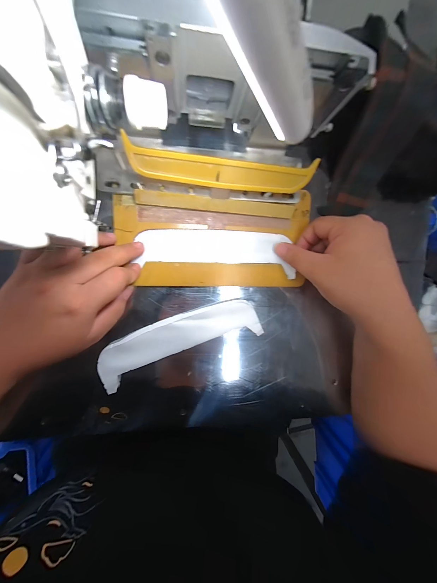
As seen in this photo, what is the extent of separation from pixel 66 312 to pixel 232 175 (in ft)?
0.656

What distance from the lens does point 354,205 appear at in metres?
0.271

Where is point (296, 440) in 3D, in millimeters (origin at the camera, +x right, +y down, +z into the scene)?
(332, 632, 924)

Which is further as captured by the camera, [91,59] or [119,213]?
[119,213]

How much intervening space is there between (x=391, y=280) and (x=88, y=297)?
0.267 m

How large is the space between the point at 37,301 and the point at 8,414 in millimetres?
222

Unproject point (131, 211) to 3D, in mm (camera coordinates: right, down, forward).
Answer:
(-95, -87, 238)

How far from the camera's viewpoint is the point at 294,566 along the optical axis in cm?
27.6

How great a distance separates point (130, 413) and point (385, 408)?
0.364m

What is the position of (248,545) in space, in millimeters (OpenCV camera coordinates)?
(42, 352, 302)

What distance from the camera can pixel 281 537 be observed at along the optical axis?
0.297m

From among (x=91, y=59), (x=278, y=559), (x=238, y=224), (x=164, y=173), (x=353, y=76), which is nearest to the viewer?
(x=91, y=59)

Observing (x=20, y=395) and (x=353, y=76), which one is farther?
(x=20, y=395)

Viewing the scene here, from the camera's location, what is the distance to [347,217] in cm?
21.3

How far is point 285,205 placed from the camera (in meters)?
0.256

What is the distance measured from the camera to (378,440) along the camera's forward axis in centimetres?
26.8

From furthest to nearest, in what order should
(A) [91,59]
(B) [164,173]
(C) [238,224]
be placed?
(C) [238,224] > (B) [164,173] > (A) [91,59]

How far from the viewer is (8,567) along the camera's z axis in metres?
0.170

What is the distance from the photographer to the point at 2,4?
2.48 inches

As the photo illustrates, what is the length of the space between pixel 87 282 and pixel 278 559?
418 millimetres

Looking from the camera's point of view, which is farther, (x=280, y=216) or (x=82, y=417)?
(x=82, y=417)

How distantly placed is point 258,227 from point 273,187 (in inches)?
1.75

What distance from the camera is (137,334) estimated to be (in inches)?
10.00
